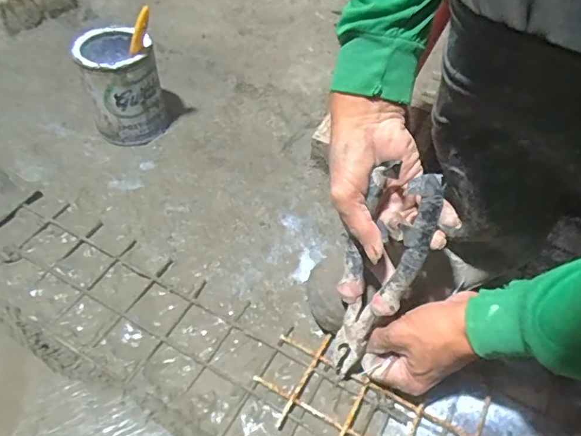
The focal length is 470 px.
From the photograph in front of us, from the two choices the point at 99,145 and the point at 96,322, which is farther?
the point at 99,145

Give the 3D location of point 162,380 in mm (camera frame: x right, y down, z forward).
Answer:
(-128, 162, 472)

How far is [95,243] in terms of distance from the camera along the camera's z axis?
575mm

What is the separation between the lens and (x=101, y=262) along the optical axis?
55.5 centimetres

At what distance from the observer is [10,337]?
466mm

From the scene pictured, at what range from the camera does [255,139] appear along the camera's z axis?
0.715 metres

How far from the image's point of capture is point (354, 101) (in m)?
0.411

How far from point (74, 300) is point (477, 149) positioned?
0.440 metres

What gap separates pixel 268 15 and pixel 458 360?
787mm

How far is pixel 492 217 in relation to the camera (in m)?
0.410

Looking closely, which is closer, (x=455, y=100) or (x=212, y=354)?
(x=455, y=100)

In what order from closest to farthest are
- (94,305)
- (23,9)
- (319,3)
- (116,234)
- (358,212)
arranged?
(358,212) < (94,305) < (116,234) < (23,9) < (319,3)

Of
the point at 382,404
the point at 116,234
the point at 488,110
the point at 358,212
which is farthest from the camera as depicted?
the point at 116,234

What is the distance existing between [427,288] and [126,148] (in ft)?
1.519

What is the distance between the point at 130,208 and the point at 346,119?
1.109ft

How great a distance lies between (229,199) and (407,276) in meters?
0.302

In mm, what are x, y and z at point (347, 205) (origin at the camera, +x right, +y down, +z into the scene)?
(48, -10, 397)

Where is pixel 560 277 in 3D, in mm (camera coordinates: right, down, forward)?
(194, 43, 338)

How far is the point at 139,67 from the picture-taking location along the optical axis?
0.612m

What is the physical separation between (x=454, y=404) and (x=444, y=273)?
0.131m

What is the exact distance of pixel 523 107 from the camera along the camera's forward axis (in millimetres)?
303

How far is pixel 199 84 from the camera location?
79.5 centimetres

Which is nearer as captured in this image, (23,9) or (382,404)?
(382,404)
